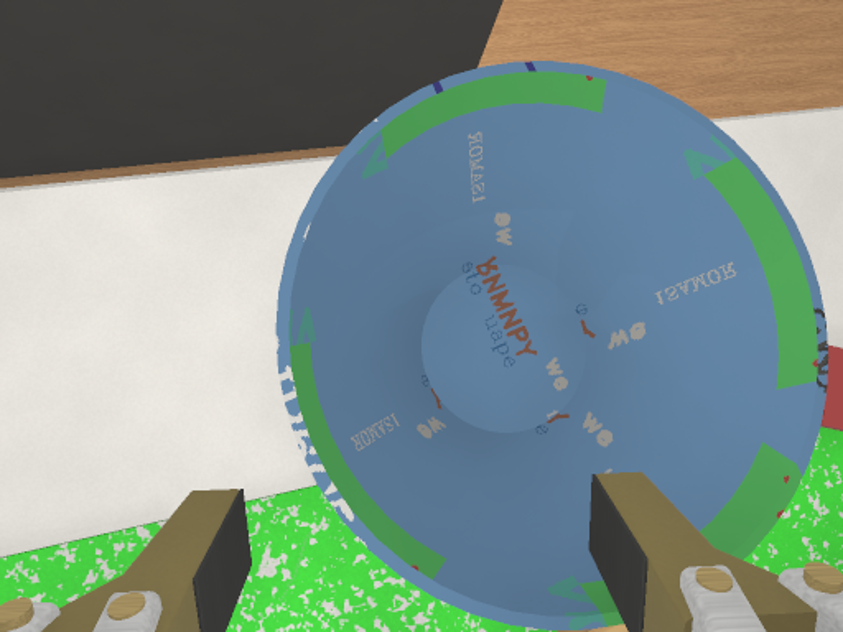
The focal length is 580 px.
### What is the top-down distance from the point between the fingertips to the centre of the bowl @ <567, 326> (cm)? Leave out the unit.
4.8

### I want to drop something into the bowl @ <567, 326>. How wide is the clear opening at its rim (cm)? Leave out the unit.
11.0

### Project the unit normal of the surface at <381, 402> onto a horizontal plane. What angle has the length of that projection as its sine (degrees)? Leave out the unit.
56

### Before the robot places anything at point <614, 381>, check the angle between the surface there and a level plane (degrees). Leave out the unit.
54

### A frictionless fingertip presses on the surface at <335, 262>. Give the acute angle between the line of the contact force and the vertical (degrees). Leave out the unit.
59

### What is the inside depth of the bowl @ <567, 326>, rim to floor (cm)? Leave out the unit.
4.8

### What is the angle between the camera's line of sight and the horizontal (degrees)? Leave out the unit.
79

